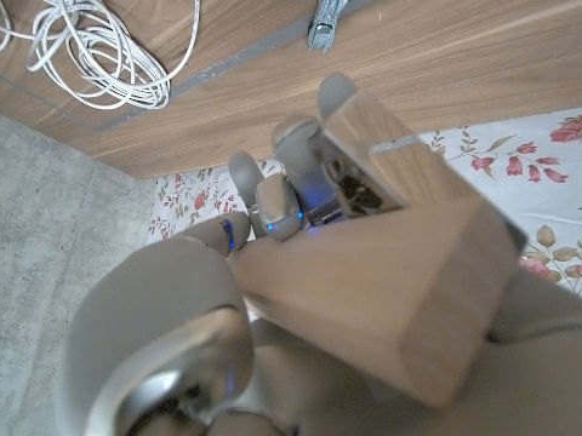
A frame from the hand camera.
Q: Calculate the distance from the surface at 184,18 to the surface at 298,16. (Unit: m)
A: approx. 0.150 m
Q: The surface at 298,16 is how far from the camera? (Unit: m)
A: approx. 0.331 m
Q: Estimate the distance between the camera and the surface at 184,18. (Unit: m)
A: approx. 0.346 m
